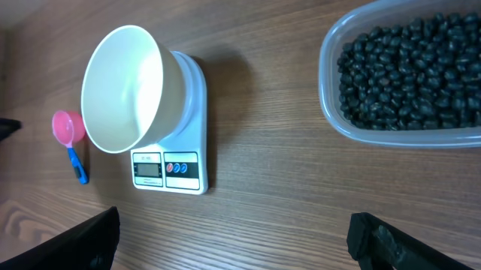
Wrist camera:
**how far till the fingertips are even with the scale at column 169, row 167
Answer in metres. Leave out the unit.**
0.244

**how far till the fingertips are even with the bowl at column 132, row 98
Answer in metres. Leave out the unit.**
0.305

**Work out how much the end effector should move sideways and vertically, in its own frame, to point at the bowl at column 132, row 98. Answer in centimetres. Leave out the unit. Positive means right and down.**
[-17.1, 3.8]

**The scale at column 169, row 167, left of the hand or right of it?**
left

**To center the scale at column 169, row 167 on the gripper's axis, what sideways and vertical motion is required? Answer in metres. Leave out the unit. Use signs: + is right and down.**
[-0.106, 0.129]

